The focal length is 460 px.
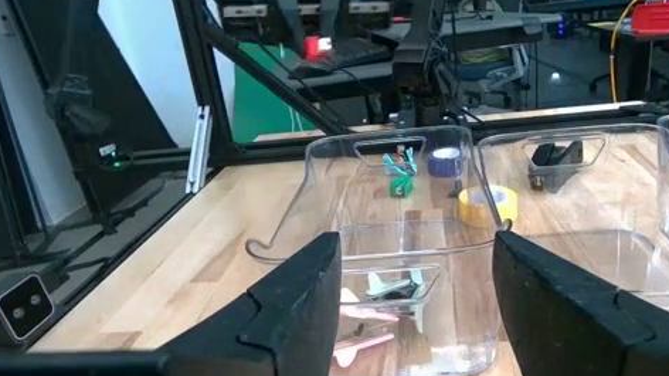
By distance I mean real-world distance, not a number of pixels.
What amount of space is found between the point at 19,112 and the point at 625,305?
329.4 cm

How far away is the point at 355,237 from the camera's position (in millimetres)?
501

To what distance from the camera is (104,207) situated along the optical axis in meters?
3.013

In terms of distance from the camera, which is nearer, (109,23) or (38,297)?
(38,297)

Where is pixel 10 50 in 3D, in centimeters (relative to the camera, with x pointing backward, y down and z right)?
(-268.4, -76.7, -179.2)

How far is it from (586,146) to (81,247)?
286.6 centimetres

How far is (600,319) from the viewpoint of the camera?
0.063 metres

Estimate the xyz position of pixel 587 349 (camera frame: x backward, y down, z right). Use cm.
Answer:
(-6.5, 2.4, 3.7)

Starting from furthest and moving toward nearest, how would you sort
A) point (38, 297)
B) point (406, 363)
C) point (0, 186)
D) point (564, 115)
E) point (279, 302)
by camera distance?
point (0, 186), point (564, 115), point (38, 297), point (406, 363), point (279, 302)

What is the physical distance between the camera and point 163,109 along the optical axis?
3.427 m

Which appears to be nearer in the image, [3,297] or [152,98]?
[3,297]

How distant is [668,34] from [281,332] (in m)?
3.027

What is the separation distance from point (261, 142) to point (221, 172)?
0.319 feet

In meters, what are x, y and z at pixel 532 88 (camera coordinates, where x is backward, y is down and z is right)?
(-3.279, -0.734, 1.466)

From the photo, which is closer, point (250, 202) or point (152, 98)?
point (250, 202)

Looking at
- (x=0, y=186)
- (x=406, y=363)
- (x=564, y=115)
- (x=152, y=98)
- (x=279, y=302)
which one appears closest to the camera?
(x=279, y=302)

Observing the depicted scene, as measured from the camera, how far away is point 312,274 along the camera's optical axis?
0.275 ft

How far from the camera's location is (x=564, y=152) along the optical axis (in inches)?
22.52

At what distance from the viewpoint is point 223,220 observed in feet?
1.963

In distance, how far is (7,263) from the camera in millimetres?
2773

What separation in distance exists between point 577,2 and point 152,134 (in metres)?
3.417

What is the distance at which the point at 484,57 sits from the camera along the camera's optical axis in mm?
3179

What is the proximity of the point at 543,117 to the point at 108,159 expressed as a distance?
0.776 m
